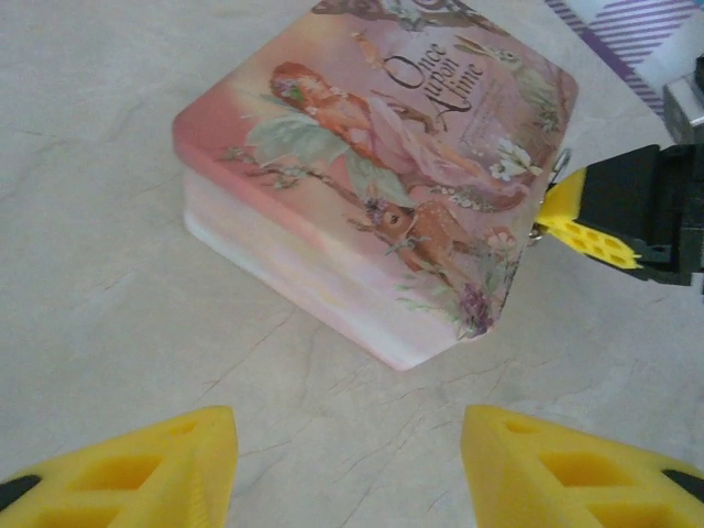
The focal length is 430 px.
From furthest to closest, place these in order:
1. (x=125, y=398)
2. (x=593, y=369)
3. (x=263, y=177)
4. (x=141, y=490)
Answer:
(x=593, y=369) > (x=125, y=398) > (x=263, y=177) > (x=141, y=490)

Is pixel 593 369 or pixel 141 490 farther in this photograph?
pixel 593 369

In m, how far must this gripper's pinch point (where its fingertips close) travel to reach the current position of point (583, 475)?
0.044

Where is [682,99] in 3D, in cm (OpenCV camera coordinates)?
(19.8, -9.7, 25.1)

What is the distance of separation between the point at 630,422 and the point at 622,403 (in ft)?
0.045

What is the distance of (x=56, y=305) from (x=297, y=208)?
0.472 ft

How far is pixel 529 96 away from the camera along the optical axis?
290 millimetres

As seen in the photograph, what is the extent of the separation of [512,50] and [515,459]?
320 millimetres

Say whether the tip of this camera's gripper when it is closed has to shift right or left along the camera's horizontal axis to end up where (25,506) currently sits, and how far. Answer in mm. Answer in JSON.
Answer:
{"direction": "left", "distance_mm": 44}

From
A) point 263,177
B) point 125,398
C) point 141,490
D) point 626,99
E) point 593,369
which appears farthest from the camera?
point 626,99

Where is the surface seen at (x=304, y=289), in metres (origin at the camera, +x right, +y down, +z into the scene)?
(-0.024, 0.014, 0.246)

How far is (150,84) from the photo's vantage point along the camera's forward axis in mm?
309

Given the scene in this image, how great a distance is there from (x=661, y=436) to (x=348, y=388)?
0.236 metres

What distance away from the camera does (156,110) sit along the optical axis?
11.82 inches

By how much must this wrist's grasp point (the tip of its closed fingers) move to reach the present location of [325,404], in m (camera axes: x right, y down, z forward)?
(-0.013, 0.044, 0.153)

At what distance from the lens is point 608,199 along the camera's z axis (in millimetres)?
238

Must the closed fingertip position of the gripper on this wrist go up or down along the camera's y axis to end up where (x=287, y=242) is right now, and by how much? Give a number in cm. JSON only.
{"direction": "up", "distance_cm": 4.6}

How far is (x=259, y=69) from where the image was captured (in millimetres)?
227

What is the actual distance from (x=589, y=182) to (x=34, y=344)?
12.30 inches

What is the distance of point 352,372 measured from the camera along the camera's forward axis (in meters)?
0.259

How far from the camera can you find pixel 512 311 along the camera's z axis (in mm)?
314

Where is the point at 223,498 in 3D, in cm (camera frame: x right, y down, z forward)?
(-2.5, 4.7, 8.7)

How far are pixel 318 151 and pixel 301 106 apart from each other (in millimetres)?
30

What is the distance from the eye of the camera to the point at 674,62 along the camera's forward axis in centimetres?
53.4

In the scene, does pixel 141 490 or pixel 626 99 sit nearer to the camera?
pixel 141 490

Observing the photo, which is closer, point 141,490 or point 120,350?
point 141,490

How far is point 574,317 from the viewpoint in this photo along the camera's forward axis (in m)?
0.330
